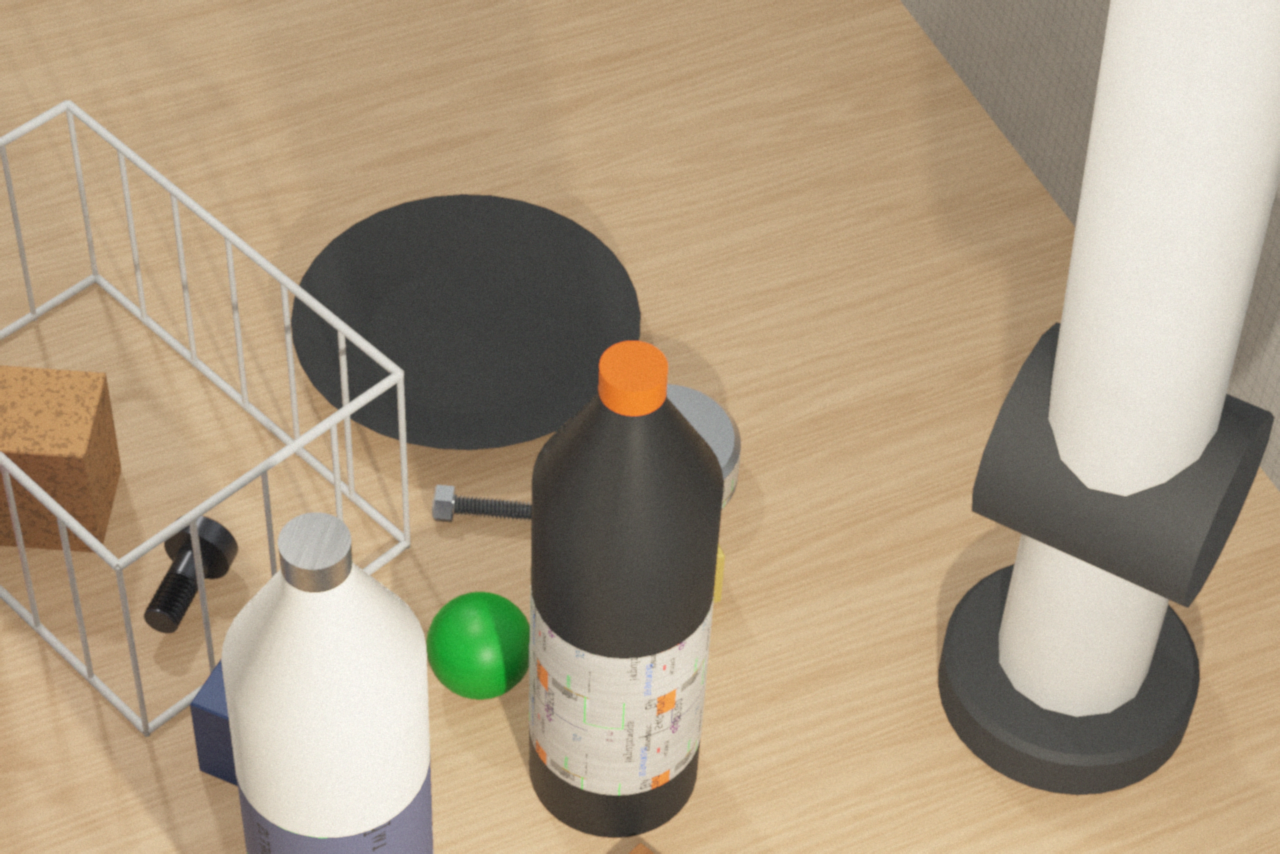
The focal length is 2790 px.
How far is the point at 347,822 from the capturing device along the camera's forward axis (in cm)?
122.8

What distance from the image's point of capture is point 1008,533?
156.2cm

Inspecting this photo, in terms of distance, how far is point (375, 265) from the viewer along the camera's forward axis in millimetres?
1664

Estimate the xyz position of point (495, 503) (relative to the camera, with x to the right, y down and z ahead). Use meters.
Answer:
(-0.080, 0.042, 1.545)

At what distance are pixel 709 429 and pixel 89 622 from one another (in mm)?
355

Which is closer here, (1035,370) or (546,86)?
(1035,370)

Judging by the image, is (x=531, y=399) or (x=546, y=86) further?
(x=546, y=86)

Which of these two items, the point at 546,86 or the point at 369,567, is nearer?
the point at 369,567

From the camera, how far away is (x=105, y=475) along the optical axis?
1.52m

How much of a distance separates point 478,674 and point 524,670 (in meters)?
0.03

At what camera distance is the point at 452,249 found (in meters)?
1.68

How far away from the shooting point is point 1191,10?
1.03 metres

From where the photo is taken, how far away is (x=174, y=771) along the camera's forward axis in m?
1.44

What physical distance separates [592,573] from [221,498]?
219mm

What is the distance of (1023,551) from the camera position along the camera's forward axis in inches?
54.89

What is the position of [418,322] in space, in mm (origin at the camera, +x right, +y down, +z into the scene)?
(-131, -62, 1645)

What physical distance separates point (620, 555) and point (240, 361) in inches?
15.73

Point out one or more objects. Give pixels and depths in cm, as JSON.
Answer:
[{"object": "plate", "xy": [466, 318], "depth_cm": 164.8}, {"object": "ball", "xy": [479, 645], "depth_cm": 143.5}]
